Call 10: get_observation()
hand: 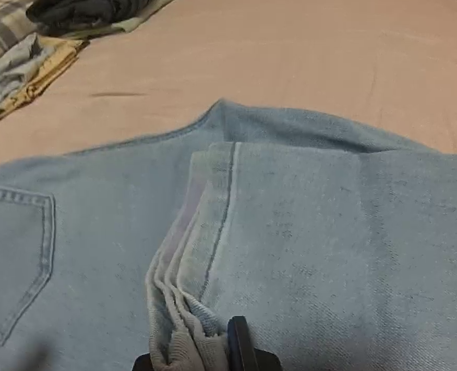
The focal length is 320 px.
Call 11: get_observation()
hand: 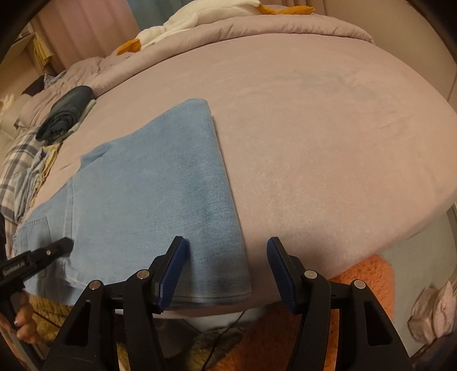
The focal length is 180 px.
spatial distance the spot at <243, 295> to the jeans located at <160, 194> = 0.10m.
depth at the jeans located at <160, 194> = 0.13m.
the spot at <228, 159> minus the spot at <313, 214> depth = 0.04m.
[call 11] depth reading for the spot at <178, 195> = 0.13m.
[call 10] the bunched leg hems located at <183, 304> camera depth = 0.12m.
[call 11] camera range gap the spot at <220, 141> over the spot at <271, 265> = 0.07m.
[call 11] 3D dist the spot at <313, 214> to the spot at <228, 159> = 0.08m.
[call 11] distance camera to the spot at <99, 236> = 0.14m.
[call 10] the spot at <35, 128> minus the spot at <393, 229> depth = 0.18m.
